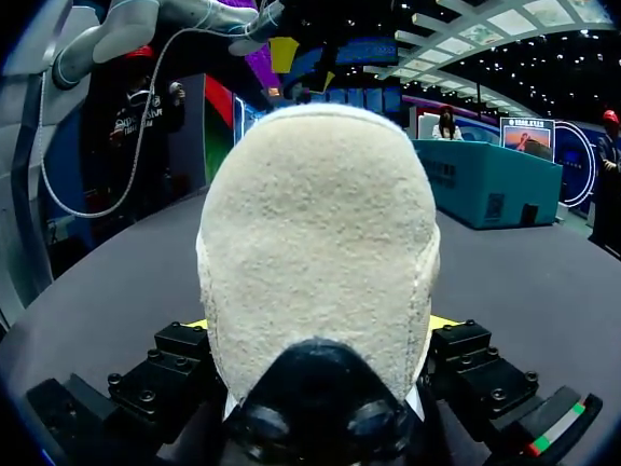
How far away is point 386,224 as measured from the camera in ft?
0.18

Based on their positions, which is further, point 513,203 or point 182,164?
point 182,164

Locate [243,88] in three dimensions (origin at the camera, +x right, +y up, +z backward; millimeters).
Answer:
(-1852, 3824, -5058)

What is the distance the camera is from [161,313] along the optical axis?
0.489ft

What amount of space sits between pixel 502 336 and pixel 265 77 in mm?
7191

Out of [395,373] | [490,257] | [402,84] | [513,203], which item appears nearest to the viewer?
[395,373]

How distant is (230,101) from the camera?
4725 mm

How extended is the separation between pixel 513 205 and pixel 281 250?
42.3cm

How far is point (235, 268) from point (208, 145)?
510.3 cm

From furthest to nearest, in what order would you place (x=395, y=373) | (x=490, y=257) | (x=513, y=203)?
(x=513, y=203)
(x=490, y=257)
(x=395, y=373)

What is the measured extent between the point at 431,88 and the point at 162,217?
26.689ft

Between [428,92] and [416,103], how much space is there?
66.7 centimetres

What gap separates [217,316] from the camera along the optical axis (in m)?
0.06

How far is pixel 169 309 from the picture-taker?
0.15 m

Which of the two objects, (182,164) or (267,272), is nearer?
(267,272)

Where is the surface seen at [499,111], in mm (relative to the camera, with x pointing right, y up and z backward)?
(6644, 4330, -5135)

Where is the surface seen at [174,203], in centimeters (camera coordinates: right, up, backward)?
(-35.4, 7.5, -51.5)

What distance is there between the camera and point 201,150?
4123 mm

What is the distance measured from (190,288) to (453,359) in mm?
203

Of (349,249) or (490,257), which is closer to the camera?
(349,249)

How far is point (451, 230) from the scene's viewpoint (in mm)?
301

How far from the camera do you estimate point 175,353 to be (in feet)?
0.21

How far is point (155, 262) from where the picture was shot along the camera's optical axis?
0.742ft
